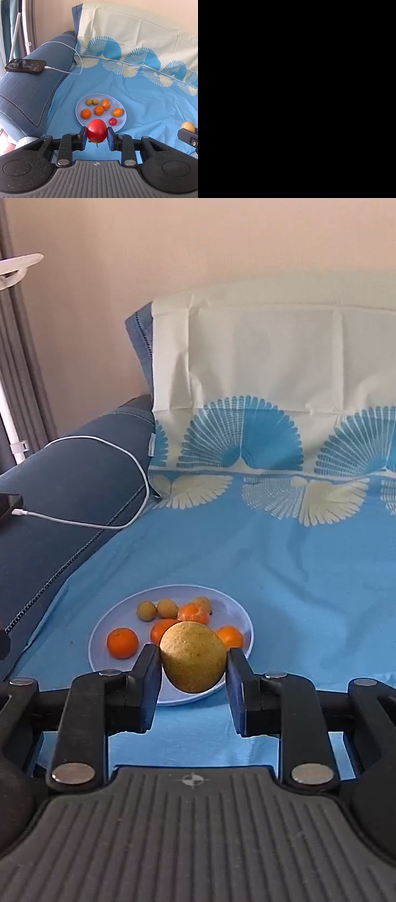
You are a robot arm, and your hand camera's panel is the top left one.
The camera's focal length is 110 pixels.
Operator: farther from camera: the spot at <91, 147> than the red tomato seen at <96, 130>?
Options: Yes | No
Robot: Yes
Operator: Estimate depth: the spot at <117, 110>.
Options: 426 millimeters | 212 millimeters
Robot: 426 millimeters
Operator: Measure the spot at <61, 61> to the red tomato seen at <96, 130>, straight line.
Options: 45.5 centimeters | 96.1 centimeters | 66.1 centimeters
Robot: 45.5 centimeters
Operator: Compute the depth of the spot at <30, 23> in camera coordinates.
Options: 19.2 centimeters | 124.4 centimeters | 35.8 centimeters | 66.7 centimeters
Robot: 66.7 centimeters
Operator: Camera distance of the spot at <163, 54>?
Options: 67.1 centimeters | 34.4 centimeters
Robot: 67.1 centimeters
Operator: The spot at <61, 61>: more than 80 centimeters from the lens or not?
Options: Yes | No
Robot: No
